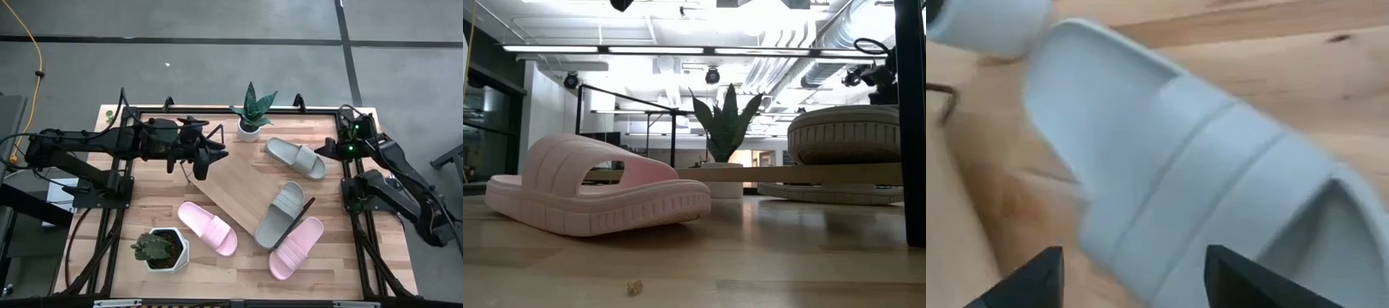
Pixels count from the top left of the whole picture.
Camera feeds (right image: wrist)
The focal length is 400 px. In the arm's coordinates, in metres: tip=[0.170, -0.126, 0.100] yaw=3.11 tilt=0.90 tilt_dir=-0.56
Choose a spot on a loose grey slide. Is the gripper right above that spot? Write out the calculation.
Loose grey slide: at (1218, 205)
Going straight down, the gripper lands at: (1278, 245)
Gap right in the image ≈ -0.010 m
Gap up in the image ≈ 0.016 m
Image right, in the arm's axes = (cos(yaw), sin(yaw)) = (cos(3.11), sin(3.11)) = (-1.000, 0.032)
Image up, in the arm's axes = (-sin(yaw), cos(yaw)) = (-0.032, -1.000)
Move = gap right × image right + gap up × image up = -0.010 × (-1.000, 0.032) + 0.016 × (-0.032, -1.000) = (0.009, -0.016) m
Goal = tip + move = (0.170, -0.126) + (0.009, -0.016) = (0.179, -0.142) m
Length of the move = √(0.009² + (-0.016)²) = 0.018 m
Lined up (within 0.02 m)? 0.018 < 0.02, so yes
